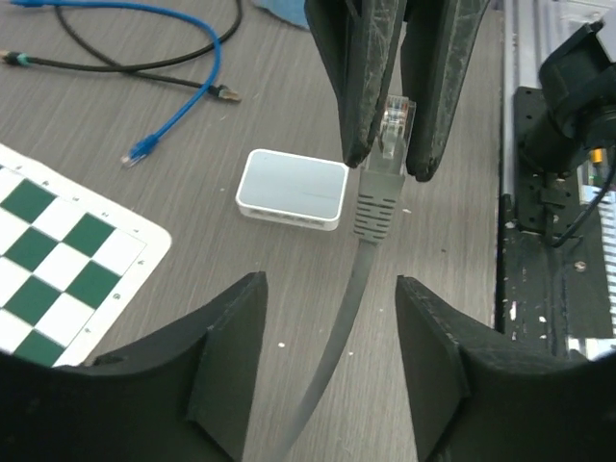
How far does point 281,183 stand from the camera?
0.421 metres

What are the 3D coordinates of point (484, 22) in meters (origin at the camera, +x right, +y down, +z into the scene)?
(0.248, -0.292, 0.563)

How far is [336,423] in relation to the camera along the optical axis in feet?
1.138

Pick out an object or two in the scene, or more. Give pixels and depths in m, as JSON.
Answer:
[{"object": "grey boot", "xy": [377, 200], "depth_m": 0.123}]

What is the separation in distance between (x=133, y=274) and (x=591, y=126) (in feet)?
1.427

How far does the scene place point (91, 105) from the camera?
49.0cm

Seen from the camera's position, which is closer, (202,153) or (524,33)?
(202,153)

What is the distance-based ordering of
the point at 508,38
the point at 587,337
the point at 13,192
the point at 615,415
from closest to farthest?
the point at 615,415 → the point at 587,337 → the point at 13,192 → the point at 508,38

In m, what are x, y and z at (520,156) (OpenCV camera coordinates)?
(0.238, -0.084, 0.449)

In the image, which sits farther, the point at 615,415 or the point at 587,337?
the point at 587,337

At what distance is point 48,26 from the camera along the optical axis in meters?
0.543

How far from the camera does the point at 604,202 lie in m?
0.437

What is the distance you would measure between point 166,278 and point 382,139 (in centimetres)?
33.2

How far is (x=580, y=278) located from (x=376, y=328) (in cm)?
21.4

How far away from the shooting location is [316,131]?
1.567 feet

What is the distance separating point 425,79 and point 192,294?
0.331 meters

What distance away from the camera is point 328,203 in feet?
1.355

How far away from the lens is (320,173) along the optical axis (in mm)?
426
